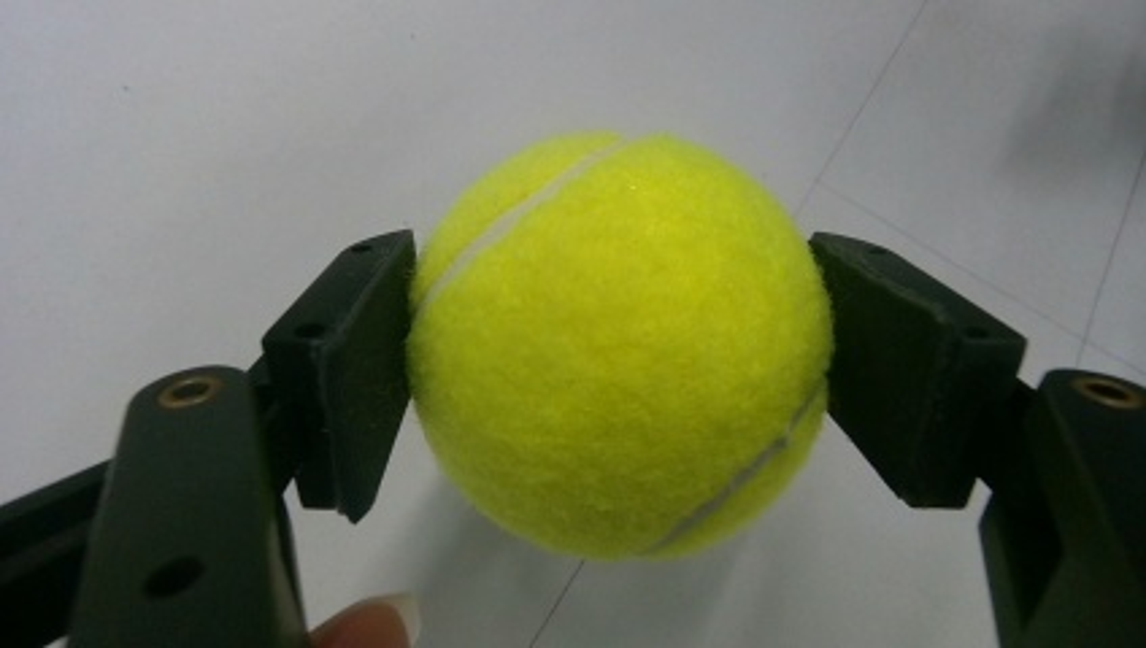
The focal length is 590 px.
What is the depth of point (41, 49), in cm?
17.7
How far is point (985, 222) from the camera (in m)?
0.191
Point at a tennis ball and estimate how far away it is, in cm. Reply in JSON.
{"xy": [617, 349], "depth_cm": 7.9}
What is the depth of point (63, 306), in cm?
14.5
